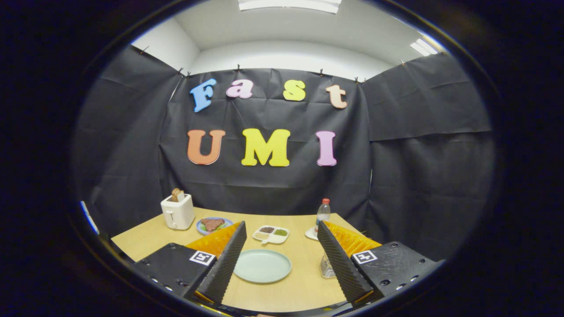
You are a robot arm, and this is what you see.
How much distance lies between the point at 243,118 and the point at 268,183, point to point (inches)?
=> 23.6 in
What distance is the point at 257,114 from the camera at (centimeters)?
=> 105.0 cm
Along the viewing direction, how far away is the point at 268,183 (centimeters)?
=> 101.7 cm
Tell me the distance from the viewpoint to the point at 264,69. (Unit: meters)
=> 1.089 m
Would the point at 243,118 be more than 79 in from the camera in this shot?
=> Nope
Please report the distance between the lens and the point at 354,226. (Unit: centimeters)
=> 98.7 cm
